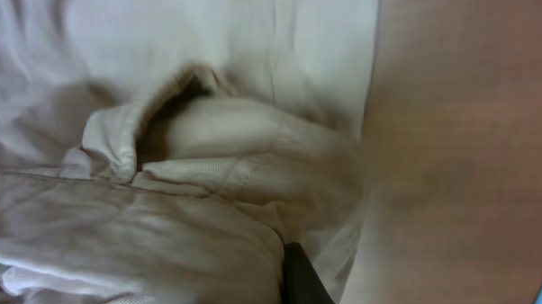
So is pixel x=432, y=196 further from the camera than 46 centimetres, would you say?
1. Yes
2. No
2
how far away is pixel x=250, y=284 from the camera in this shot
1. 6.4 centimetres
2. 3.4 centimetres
1
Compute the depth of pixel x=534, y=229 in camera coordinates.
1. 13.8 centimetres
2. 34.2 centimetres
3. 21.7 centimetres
3
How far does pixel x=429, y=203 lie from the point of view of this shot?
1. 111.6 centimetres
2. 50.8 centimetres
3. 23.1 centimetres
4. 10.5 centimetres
3
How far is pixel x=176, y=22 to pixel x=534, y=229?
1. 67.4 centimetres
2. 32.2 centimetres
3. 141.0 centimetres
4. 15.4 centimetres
2
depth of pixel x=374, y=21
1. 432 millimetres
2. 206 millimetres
2
